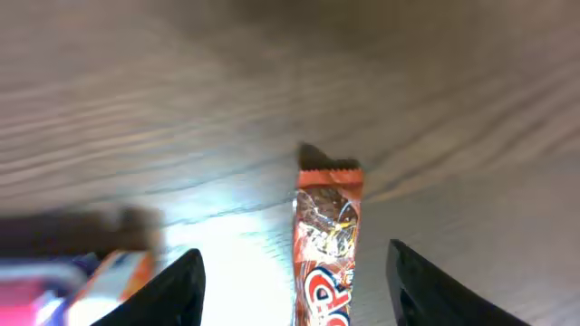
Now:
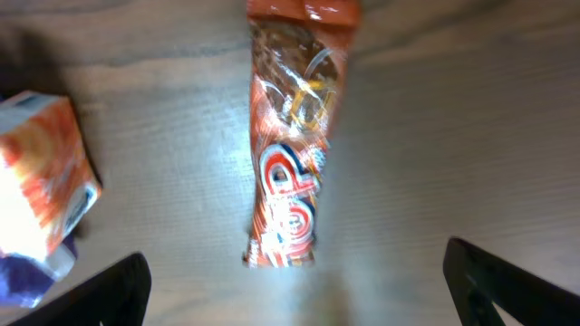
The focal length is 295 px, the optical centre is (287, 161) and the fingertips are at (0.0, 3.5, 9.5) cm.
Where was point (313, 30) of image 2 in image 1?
[338, 190]
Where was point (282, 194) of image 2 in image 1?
[324, 309]
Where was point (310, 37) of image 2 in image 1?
[338, 195]
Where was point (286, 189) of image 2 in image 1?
[328, 305]
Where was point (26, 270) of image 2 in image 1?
out of view
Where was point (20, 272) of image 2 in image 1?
out of view
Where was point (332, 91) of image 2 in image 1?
[354, 226]
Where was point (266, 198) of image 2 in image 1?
[311, 314]
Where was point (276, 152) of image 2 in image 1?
[317, 275]
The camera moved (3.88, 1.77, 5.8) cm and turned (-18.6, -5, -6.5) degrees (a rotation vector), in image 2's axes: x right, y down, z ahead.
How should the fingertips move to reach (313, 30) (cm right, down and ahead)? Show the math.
Match in image 1: (338, 190)
Lens distortion: small
Without the rotation = (338, 190) rotated by (18.6, 5, 6.5) degrees = (368, 100)
Shift in y = 100 - 30 = 70 px
Pixels from centre = 100 - 161 = -61 px
Depth = (focal length × move down - pixels from centre × move ahead) / shift = (295 × 1.77 - (-61) × 5.8) / 70 = (522.15 - (-353.8)) / 70 = 875.95 / 70 = 12.5 cm
Right of the camera = (x - centre x) × depth / focal length = (313 - 287) × 12.5 / 295 = 1.1 cm
Down from the camera = (y - centre y) × depth / focal length = (30 - 161) × 12.5 / 295 = -5.6 cm
From the fingertips = (right, down, depth) - fingertips = (1.1, -5.6, 12.5) - (0.0, 3.5, 9.5) = (1.1, -9.1, 3.0) cm
Would the fingertips close on that exact spot? no
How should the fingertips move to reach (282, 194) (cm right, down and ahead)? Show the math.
Match in image 1: (324, 309)
Lens distortion: small
Without the rotation = (324, 309) rotated by (18.6, 5, 6.5) degrees = (335, 208)
Shift in x = 335 - 282 = 53 px
Pixels from centre = 335 - 287 = 48 px
Depth = (focal length × move right - pixels from centre × move ahead) / shift = (295 × 3.88 - 48 × 5.8) / 53 = (1144.6 - 278.4) / 53 = 866.2 / 53 = 16.3 cm
Right of the camera = (x - centre x) × depth / focal length = (282 - 287) × 16.3 / 295 = -0.3 cm
Down from the camera = (y - centre y) × depth / focal length = (194 - 161) × 16.3 / 295 = 1.8 cm
From the fingertips = (right, down, depth) - fingertips = (-0.3, 1.8, 16.3) - (0.0, 3.5, 9.5) = (-0.3, -1.7, 6.8) cm
Would the fingertips close on that exact spot? no
